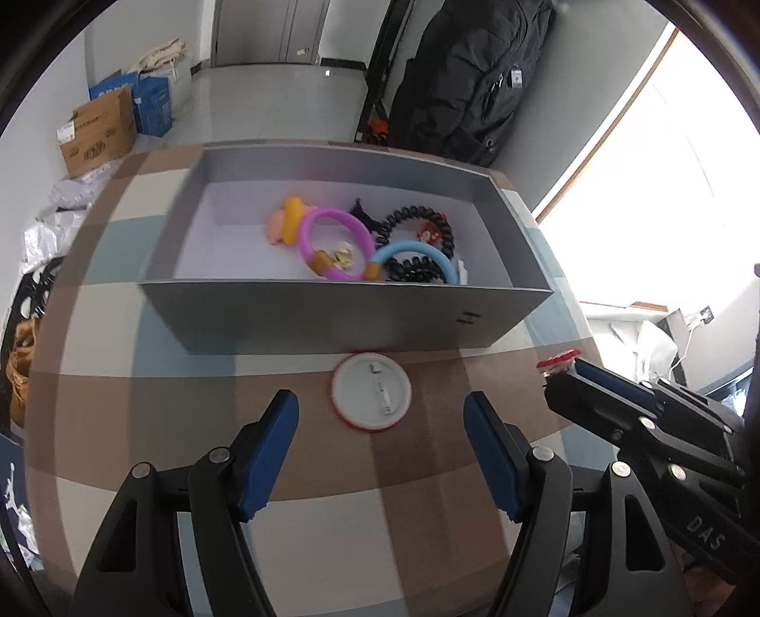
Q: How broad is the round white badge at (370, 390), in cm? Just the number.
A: 4.1
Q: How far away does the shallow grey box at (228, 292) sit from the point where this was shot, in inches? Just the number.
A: 3.6
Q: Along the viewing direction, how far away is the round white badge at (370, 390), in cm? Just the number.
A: 14.4
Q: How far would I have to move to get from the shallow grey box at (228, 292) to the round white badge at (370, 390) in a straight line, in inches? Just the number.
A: 3.3
